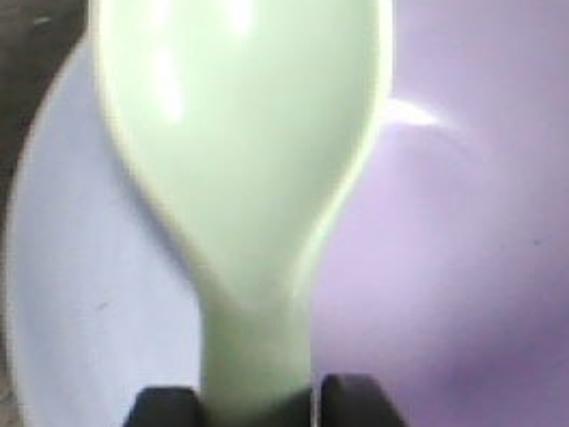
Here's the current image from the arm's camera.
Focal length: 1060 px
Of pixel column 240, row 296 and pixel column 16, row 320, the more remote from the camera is pixel column 16, row 320.
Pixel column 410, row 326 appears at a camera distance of 32 cm.
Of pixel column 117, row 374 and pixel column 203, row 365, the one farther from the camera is pixel column 117, row 374.
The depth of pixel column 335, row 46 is 12 cm.
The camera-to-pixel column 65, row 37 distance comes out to 33 cm.
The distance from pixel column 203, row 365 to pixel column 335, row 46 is 4 cm.
